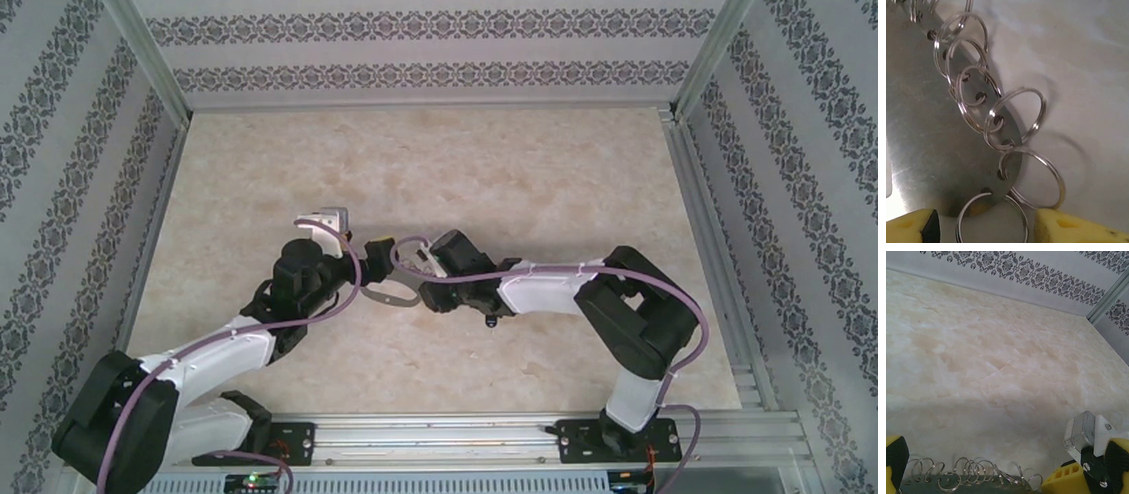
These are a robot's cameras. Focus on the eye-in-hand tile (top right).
How far does the spot at (907, 168) lie from the point of view of this shot in centimeters? A rough figure will do.
Answer:
10 cm
What is the depth value of the spot at (971, 231) in centimeters? A rough figure will do.
Answer:
10 cm
For the log: distance between the spot at (982, 105) and the spot at (907, 168) in centimeters? A rough figure will do.
Answer:
3 cm
the depth at the spot at (1082, 67) in centimeters? A rough figure will do.
Answer:
10 cm
What's the spatial distance between the spot at (929, 105) and the spot at (1082, 67) in centimeters? A rough figure will do.
Answer:
6 cm
Check whether the distance from the camera to the spot at (954, 104) is below 30 cm. Yes or no?
Answer:
Yes
